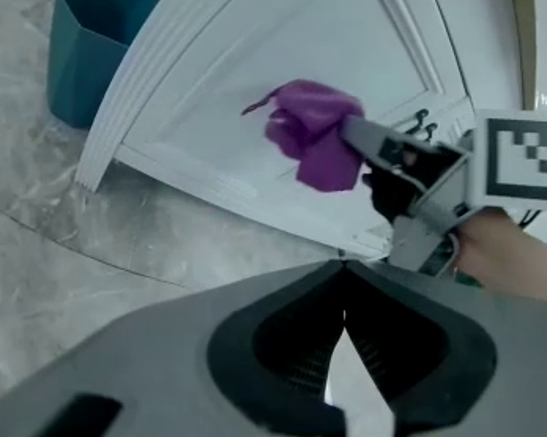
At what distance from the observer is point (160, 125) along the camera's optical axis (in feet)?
1.031

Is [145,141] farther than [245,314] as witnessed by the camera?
Yes

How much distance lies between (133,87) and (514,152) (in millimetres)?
376

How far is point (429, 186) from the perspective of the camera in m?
0.138

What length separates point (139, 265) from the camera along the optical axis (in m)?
0.522

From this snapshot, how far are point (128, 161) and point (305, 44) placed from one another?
33.8 centimetres

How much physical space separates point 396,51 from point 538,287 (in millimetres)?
260

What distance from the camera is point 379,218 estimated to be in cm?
58.3

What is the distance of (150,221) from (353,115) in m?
0.523

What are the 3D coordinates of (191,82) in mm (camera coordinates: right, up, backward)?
(-103, 148, -250)

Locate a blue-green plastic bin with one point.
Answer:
(96,44)

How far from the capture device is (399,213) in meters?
0.179

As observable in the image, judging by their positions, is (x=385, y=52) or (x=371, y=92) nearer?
(x=385, y=52)

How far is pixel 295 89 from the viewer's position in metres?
0.214

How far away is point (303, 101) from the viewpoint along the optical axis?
0.208 m

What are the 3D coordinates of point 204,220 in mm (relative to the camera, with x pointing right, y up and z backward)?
(-183, -8, -662)

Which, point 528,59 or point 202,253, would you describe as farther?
point 202,253

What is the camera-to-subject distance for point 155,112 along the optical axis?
0.293 m
